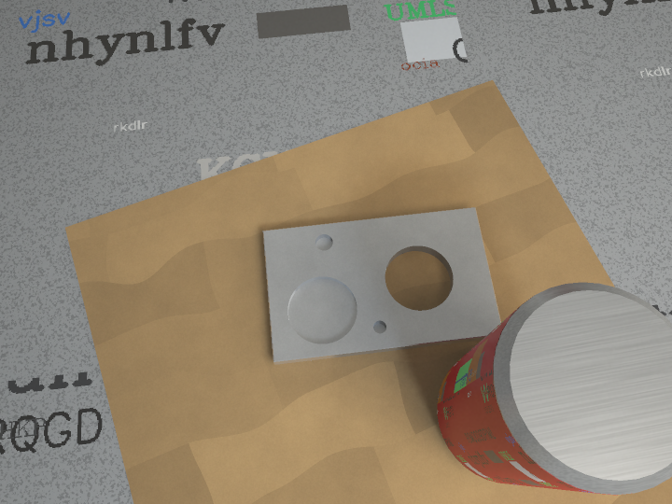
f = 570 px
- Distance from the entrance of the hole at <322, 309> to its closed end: 4 mm
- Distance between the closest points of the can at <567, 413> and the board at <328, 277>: 5 mm
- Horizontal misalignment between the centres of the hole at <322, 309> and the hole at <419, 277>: 55 mm
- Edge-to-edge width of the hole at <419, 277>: 37 mm
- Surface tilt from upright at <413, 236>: 90 deg
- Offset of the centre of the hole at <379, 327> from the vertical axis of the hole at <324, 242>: 56 mm
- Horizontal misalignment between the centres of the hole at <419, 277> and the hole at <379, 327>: 35 mm
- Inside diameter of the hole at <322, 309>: 37 mm
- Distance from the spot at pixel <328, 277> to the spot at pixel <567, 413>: 159 mm
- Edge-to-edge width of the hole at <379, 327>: 7 mm
